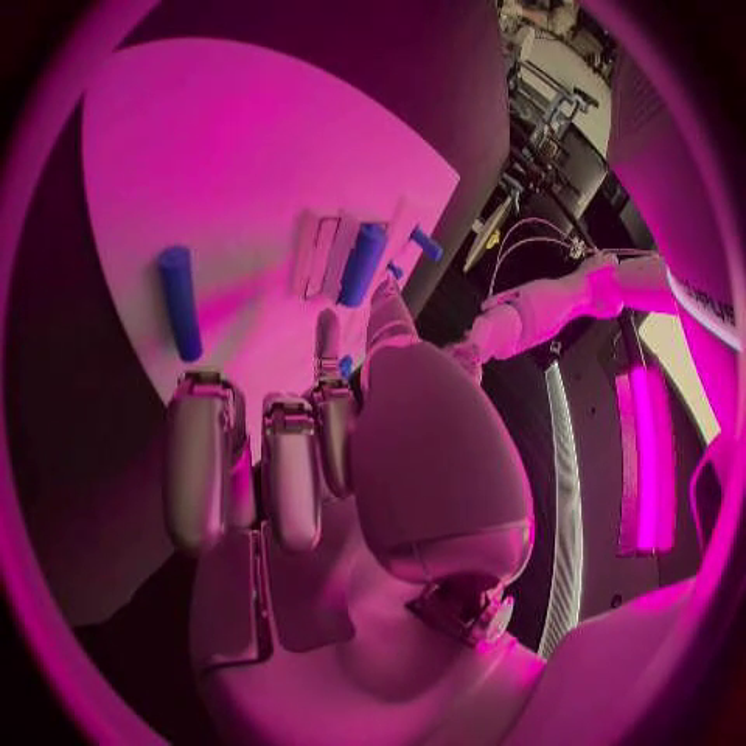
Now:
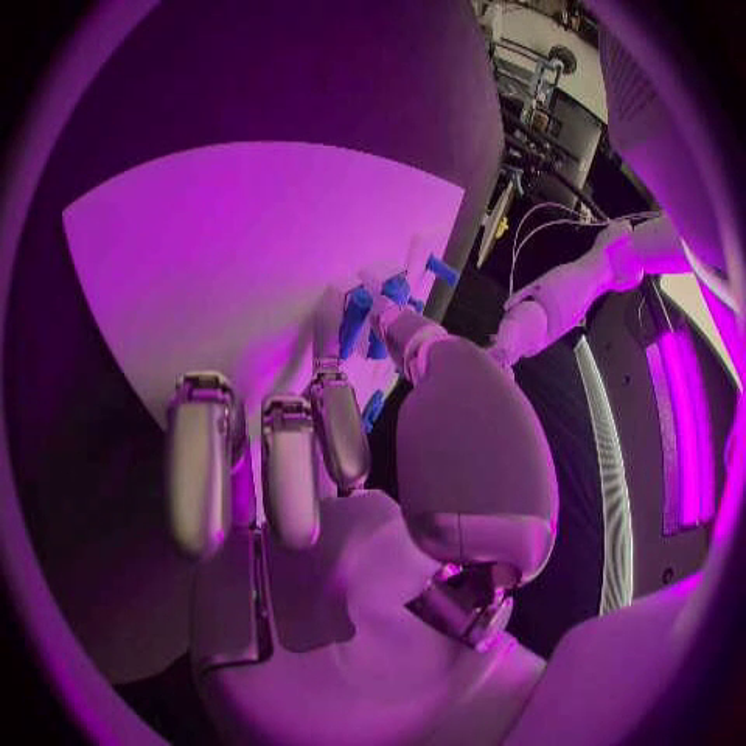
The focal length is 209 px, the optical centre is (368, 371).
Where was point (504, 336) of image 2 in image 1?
[477, 333]
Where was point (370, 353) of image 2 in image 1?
[341, 297]
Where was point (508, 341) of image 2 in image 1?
[482, 339]
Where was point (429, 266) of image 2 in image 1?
[415, 236]
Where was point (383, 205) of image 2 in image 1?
[377, 153]
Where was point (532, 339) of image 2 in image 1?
[505, 342]
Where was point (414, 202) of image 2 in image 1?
[408, 165]
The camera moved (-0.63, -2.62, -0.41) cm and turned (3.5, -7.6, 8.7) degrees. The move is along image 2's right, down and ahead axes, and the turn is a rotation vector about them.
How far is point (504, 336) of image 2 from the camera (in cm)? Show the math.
Same point in image 1: (477, 333)
Lens distortion: too large to triangulate
Depth by eye: about 36.2 cm
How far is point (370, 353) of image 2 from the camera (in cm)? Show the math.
Same point in image 1: (341, 297)
Lens distortion: too large to triangulate
Depth by eye: about 19.0 cm
